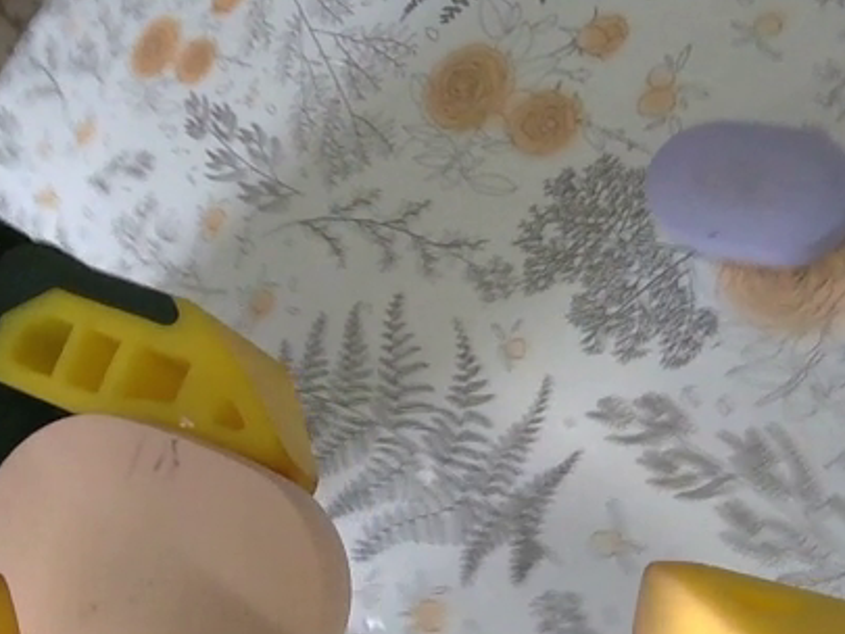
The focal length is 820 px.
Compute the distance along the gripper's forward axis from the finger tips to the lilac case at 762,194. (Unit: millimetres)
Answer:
about 159 millimetres
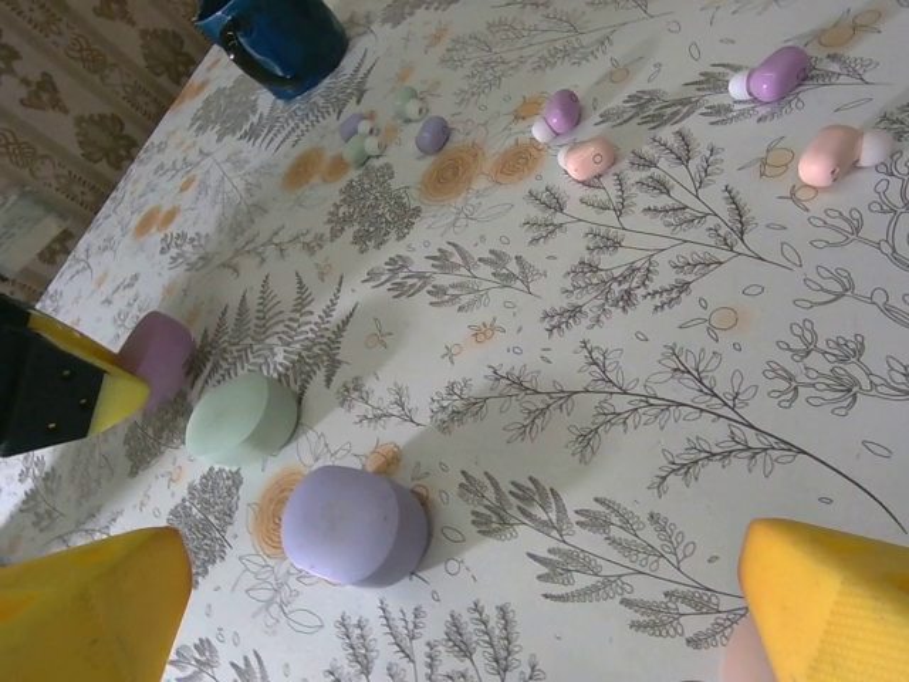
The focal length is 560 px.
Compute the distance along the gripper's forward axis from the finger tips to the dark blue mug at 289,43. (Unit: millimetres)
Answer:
about 409 millimetres
